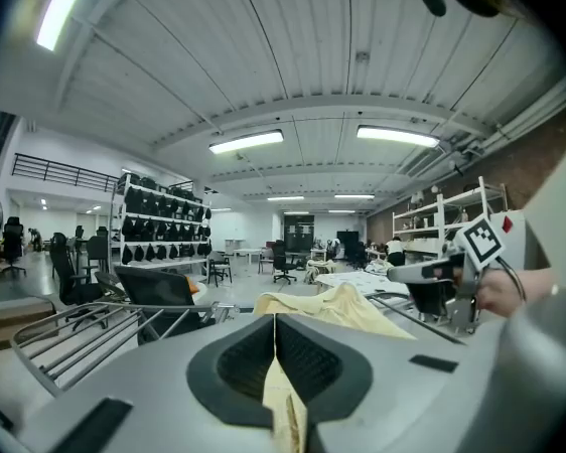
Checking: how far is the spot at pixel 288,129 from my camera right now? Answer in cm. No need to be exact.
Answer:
232 cm or so.
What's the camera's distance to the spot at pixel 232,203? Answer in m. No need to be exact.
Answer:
About 5.21 m from the camera.
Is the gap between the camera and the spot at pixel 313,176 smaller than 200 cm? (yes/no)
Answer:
No
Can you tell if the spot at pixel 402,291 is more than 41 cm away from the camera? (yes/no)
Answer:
Yes
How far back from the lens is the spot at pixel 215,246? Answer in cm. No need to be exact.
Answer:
Somewhere near 528 cm.
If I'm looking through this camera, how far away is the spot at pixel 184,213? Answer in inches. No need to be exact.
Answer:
108 in or so.
